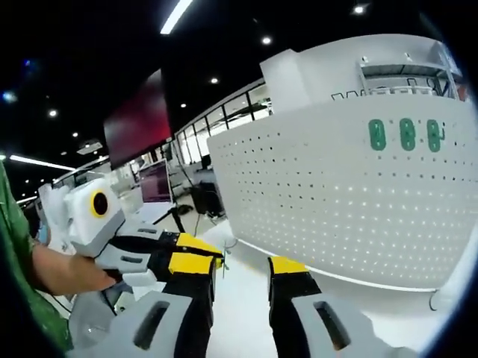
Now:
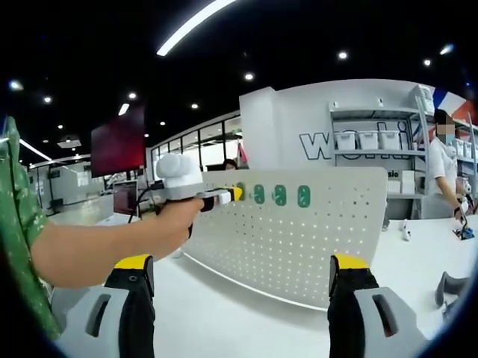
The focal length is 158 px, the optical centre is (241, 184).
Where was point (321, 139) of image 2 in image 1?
[354, 97]
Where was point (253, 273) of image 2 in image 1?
[352, 259]
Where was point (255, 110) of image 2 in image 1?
[280, 75]
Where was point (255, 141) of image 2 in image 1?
[286, 106]
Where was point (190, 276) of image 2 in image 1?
[255, 273]
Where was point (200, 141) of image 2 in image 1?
[226, 117]
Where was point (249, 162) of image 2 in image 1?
hidden
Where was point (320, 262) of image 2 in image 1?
[440, 232]
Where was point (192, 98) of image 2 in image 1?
[209, 72]
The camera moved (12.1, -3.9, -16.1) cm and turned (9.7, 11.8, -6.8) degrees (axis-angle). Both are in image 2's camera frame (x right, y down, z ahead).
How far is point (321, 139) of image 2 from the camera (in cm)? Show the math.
In image 1: (354, 97)
Lens distortion: too large to triangulate
Depth ≈ 231.4 cm
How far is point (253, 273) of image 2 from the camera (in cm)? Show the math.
In image 1: (352, 259)
Lens distortion: too large to triangulate
Depth ≈ 40.6 cm
